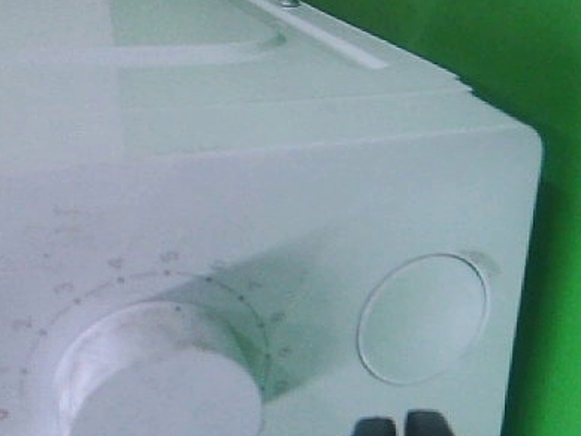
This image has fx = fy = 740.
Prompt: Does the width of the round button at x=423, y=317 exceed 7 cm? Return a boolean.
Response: false

